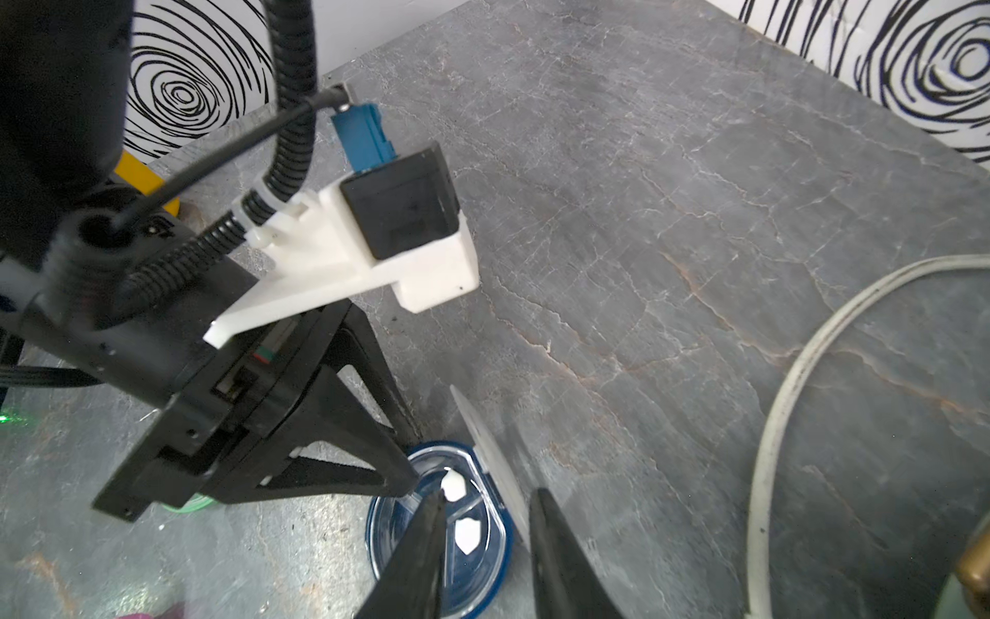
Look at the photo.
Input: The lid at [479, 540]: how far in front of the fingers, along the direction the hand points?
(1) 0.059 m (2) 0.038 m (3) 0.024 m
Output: 2
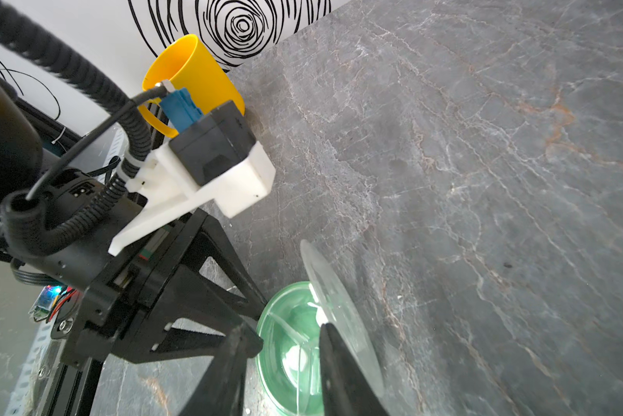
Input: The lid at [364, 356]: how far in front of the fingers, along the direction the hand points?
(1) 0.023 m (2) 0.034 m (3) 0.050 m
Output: 2
